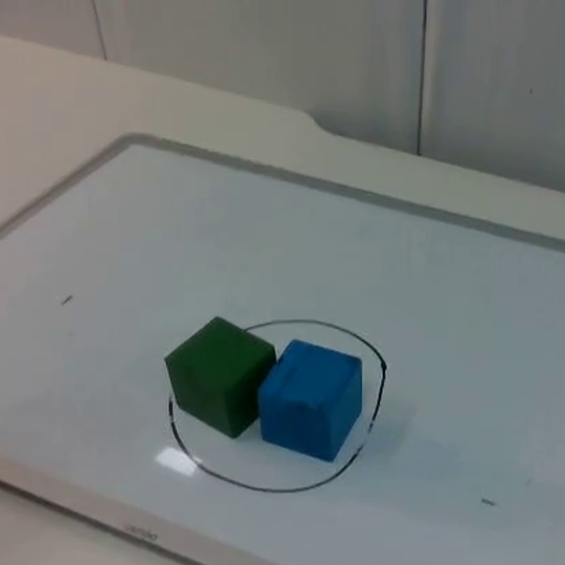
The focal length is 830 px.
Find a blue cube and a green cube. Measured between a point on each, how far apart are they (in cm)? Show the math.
Blue cube: pixel (313, 390), depth ≈ 49.5 cm
Green cube: pixel (218, 369), depth ≈ 51.1 cm
Gap in the image plane ≈ 6.0 cm
Depth gap = 51.1 − 49.5 = 1.6 cm
Total distance = √(gap in the image plane² + depth gap²) = √(6.0² + 1.6²) = 6.2 cm
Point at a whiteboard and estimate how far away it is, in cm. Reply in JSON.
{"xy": [550, 390], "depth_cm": 57.3}
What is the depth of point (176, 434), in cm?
53.7
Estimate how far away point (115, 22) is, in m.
0.909
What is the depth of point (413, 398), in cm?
56.4
